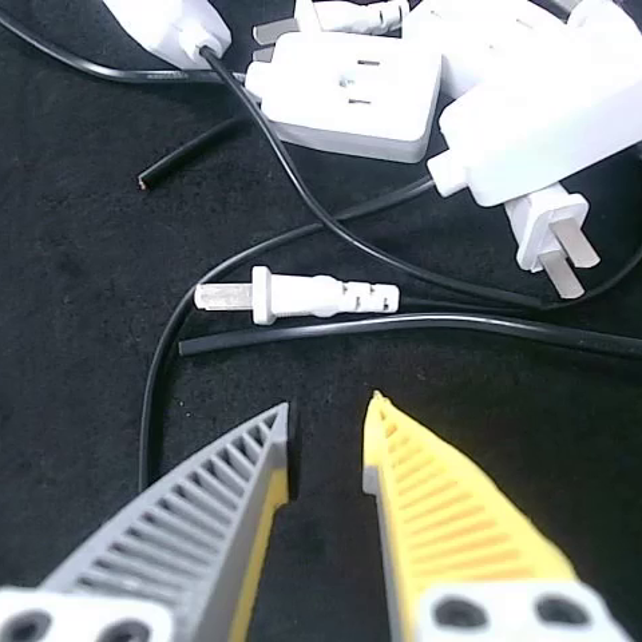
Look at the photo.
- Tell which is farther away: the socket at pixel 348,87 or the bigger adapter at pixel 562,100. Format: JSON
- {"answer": "socket"}
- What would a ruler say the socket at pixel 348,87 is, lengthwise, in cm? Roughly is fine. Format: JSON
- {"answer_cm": 6}
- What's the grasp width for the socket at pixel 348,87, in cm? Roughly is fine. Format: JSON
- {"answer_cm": 3}
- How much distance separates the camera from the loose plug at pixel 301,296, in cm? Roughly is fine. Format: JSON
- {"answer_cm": 16}
